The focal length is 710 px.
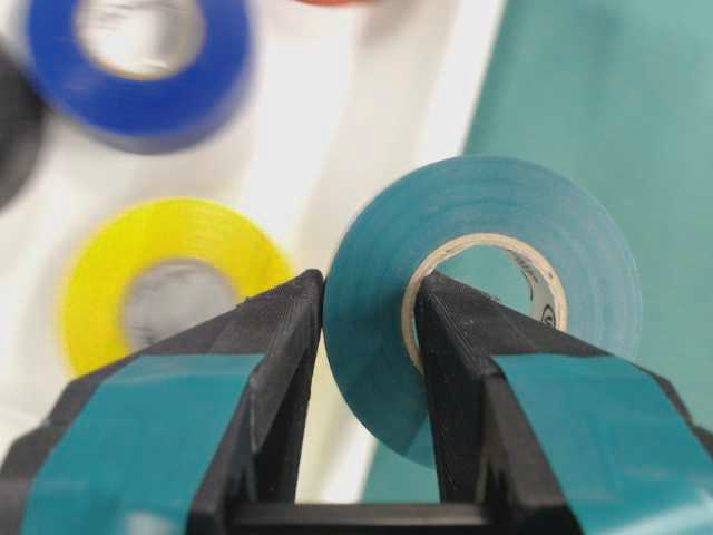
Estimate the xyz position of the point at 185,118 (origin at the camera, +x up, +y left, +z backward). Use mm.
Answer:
(47, 52, -230)

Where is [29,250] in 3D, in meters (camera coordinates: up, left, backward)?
(0.004, 0.106, -0.238)

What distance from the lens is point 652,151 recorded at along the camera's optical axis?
10.35 inches

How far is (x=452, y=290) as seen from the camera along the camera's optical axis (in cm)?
12.5

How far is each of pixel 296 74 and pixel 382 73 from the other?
31 mm

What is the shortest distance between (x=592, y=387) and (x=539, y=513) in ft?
0.073

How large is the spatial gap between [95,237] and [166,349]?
12.7 cm

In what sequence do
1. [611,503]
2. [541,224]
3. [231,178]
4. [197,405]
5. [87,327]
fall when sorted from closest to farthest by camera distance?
[611,503], [197,405], [541,224], [87,327], [231,178]

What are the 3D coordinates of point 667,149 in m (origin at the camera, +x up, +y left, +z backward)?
(0.042, -0.120, -0.263)

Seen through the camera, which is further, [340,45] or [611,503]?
[340,45]

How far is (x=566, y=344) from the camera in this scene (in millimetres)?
104

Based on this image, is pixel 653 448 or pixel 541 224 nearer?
pixel 653 448

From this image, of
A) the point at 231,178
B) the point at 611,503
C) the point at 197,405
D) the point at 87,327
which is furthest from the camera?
the point at 231,178

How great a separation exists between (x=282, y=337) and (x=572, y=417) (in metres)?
0.051

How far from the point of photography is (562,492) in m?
0.068

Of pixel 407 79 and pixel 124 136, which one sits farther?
pixel 407 79

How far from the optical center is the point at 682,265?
0.839 ft

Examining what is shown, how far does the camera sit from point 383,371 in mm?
138

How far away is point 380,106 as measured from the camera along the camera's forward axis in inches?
10.10

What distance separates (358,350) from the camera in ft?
0.454

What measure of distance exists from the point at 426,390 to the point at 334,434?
9.9cm

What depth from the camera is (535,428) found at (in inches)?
3.02

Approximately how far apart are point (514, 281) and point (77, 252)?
0.150 m
